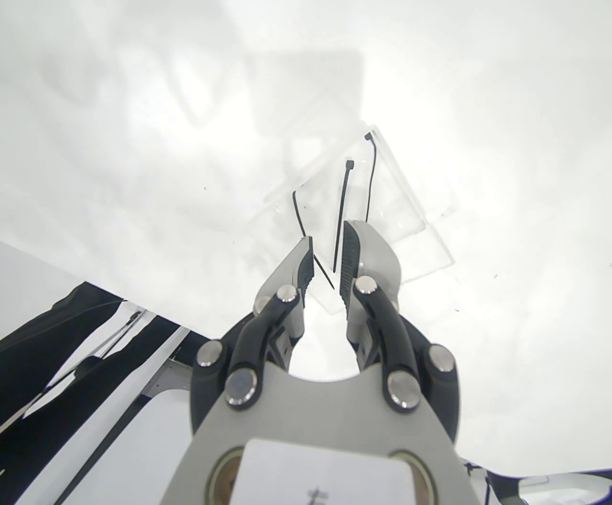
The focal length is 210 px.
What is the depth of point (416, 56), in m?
0.111
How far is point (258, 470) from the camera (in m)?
0.044
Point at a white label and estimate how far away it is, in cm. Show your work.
Position in the image: (277, 472)
Opposite edges: (238, 471), (410, 471)
Span in pixels = 410 - 238 = 172 px
Physical span ≈ 3.6 cm
Distance = focal length · physical span / span in pixels = 210 · 3.6 / 172 = 4.4 cm
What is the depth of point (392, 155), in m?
0.136
